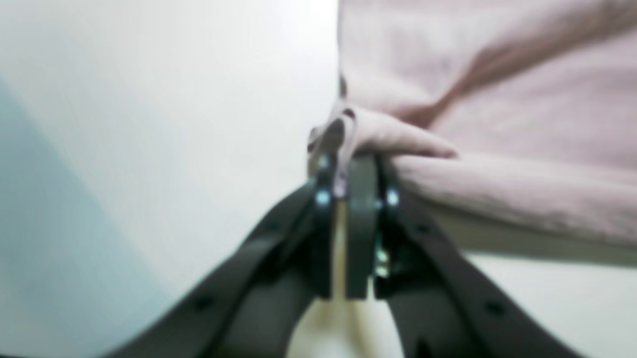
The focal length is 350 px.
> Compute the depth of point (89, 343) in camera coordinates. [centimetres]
Around 19.0 centimetres
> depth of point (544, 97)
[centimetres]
Around 15.3 centimetres
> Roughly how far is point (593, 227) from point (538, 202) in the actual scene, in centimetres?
Around 3.3 centimetres
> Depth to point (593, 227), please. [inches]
Around 5.9 inches
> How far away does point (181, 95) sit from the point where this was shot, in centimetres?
Around 17.9 centimetres
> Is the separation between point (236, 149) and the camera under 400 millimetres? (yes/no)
Yes
